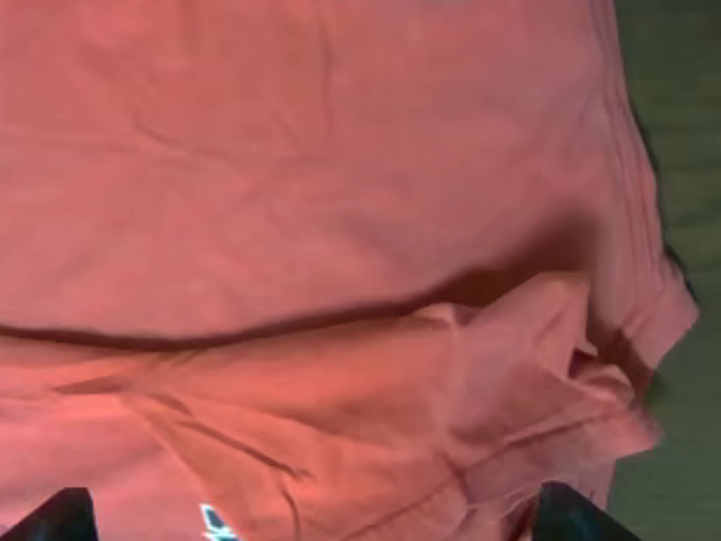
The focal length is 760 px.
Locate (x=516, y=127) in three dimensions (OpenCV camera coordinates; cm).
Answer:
(6.9, -6.4, 34.4)

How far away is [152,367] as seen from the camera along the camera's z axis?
35.7 centimetres

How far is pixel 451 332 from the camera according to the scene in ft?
1.138

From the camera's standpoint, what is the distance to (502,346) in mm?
342

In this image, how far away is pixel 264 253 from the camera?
0.352 meters

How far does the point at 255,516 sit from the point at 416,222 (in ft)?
0.515

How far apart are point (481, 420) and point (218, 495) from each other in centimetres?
12.8

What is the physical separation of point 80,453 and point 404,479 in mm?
156

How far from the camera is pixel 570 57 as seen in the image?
34.2 centimetres

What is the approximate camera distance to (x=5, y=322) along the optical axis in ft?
1.180

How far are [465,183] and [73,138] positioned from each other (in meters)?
0.187

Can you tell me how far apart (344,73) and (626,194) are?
0.450 ft

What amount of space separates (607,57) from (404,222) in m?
0.115

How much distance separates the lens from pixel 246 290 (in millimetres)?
353

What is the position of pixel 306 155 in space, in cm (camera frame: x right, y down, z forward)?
(-2.5, -5.3, 35.0)

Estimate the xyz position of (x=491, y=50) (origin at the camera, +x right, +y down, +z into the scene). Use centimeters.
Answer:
(5.8, -9.9, 34.4)

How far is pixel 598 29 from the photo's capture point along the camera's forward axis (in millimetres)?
341

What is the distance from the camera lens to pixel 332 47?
0.347 meters
